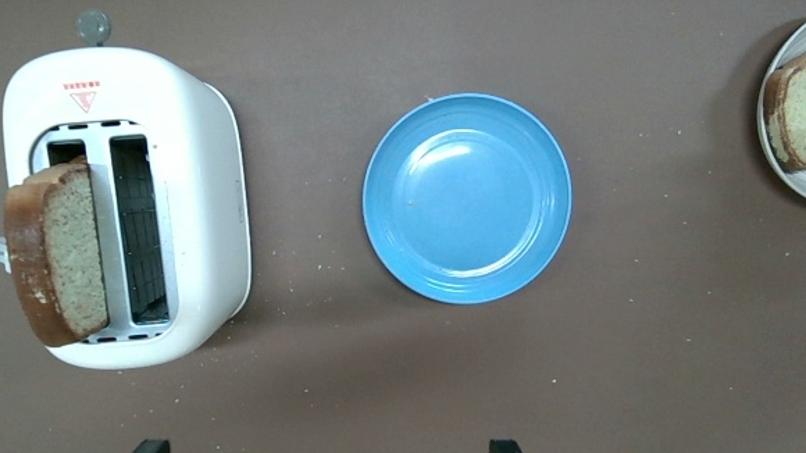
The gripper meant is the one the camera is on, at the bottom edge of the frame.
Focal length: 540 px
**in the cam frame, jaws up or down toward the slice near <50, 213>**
up

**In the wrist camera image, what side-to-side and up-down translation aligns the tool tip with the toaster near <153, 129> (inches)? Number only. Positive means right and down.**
-5.2, -4.9

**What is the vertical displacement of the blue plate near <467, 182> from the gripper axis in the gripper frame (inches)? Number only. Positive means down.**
-3.7

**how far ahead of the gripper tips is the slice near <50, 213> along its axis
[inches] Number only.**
5.7

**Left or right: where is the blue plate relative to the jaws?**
right

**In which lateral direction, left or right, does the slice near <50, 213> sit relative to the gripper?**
left

